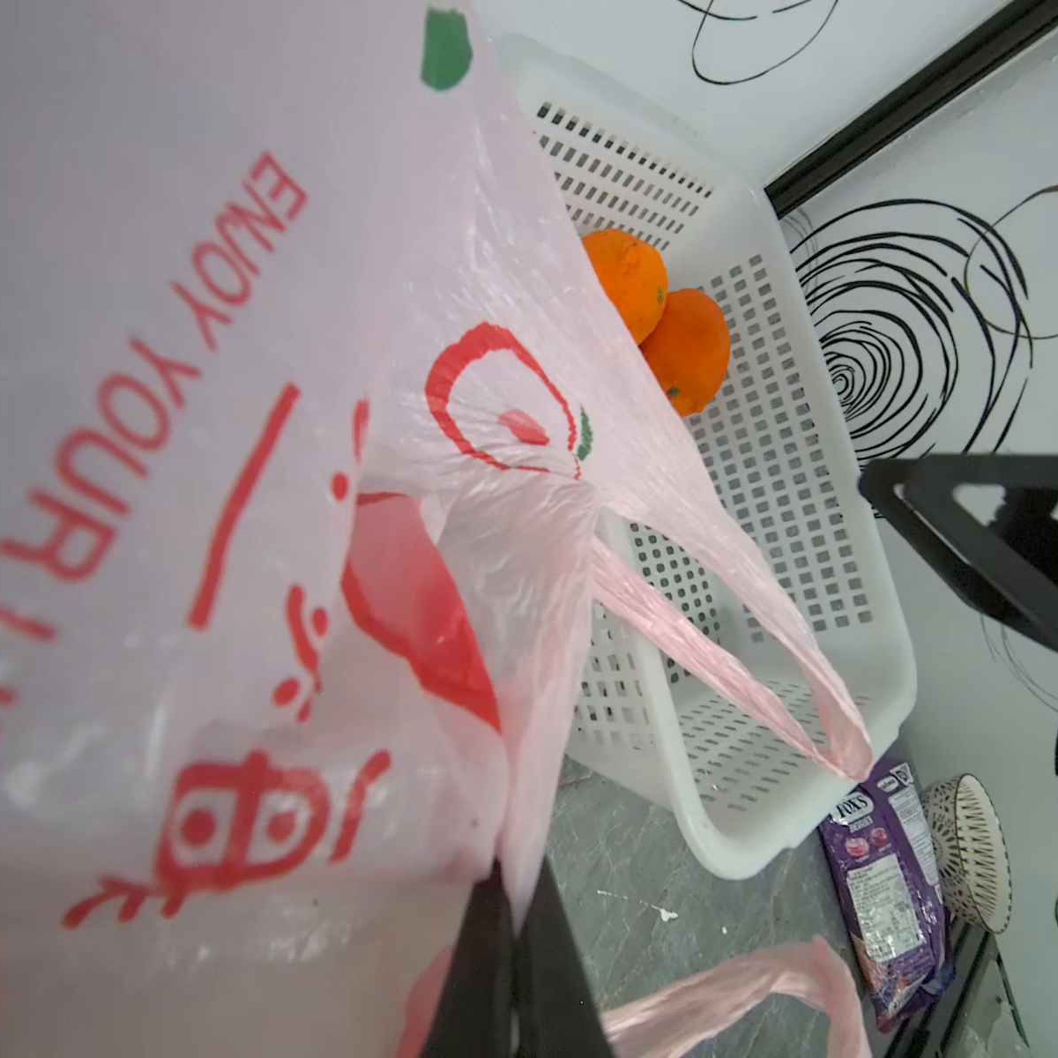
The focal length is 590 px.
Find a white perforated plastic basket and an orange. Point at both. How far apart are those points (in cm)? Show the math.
White perforated plastic basket: at (659, 733), depth ≈ 23.7 cm
Orange: at (630, 270), depth ≈ 34.5 cm
Gap in the image plane ≈ 21.9 cm
Depth gap = 34.5 − 23.7 = 10.8 cm
Total distance = √(gap in the image plane² + depth gap²) = √(21.9² + 10.8²) = 24.4 cm
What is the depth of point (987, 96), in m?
0.552
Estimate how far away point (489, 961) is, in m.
0.069
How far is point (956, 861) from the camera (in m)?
0.465
